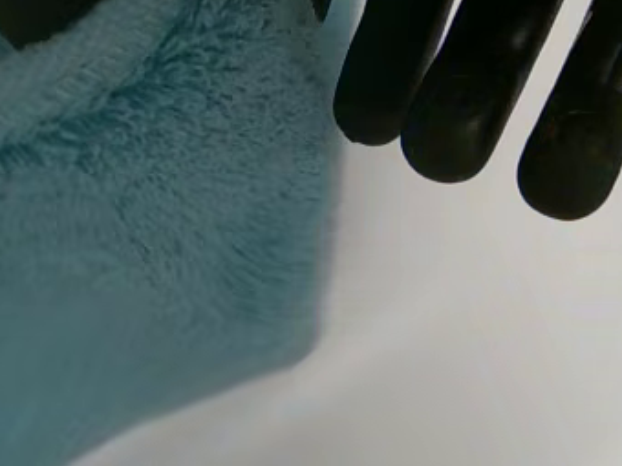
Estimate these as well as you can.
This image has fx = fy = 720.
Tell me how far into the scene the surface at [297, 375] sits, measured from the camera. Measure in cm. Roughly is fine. 26 centimeters
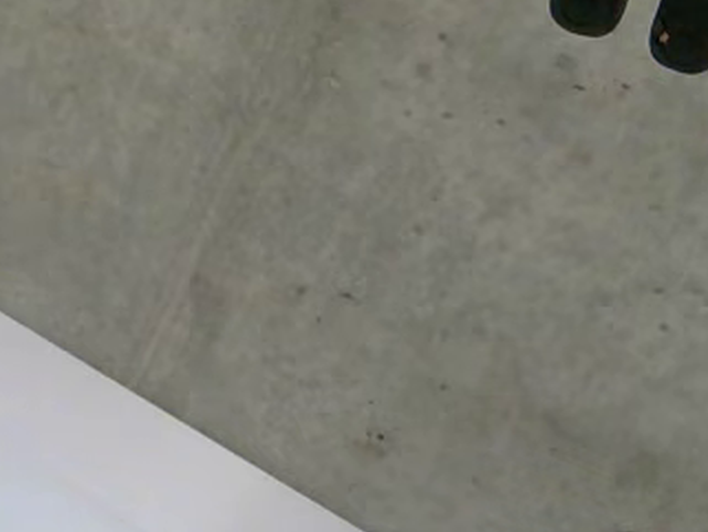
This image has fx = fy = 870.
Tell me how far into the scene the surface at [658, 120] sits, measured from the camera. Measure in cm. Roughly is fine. 63 centimeters
